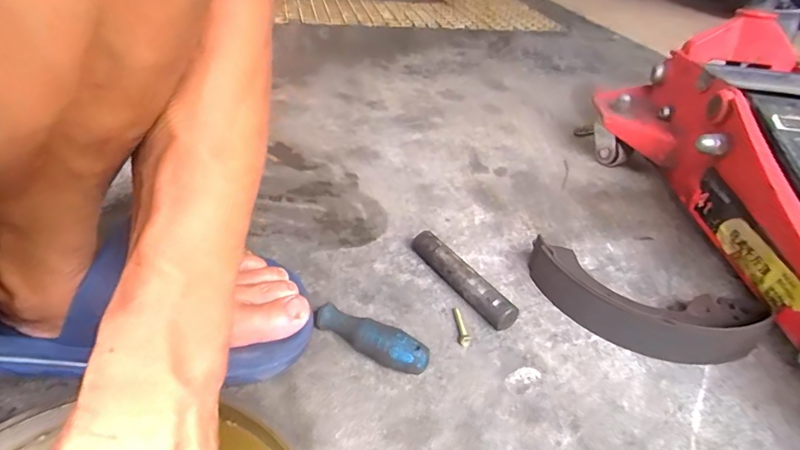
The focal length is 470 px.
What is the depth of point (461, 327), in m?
0.395
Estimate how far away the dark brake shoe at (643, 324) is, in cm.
41.6
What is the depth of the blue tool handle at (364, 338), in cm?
36.2
